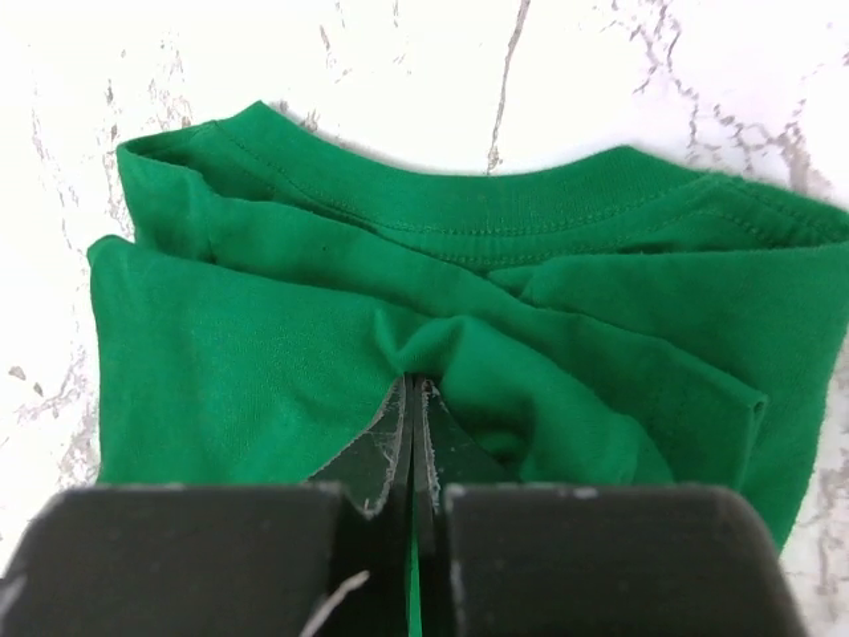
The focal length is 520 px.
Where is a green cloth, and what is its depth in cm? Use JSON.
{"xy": [626, 317], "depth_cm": 12.7}
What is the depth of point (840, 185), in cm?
11.6
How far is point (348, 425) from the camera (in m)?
0.149
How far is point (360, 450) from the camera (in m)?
0.094
